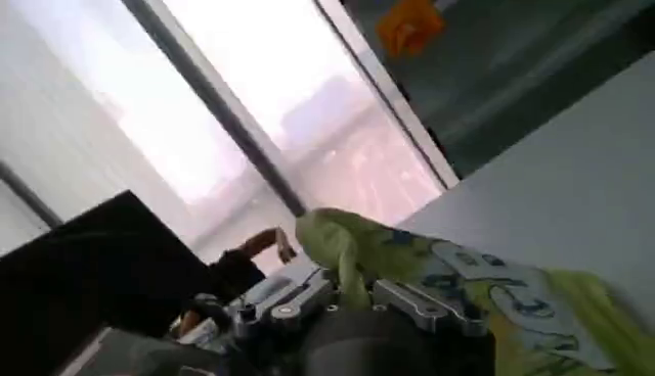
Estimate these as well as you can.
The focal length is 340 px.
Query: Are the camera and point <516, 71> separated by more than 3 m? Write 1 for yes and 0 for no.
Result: 0
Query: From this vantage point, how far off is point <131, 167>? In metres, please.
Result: 1.84
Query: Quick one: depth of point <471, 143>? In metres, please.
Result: 1.43
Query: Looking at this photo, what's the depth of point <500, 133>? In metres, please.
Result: 1.41
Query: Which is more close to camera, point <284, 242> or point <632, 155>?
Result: point <632, 155>
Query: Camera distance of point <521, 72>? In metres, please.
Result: 1.13
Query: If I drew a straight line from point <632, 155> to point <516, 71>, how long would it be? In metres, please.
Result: 0.94
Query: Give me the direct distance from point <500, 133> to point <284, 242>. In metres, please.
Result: 1.02
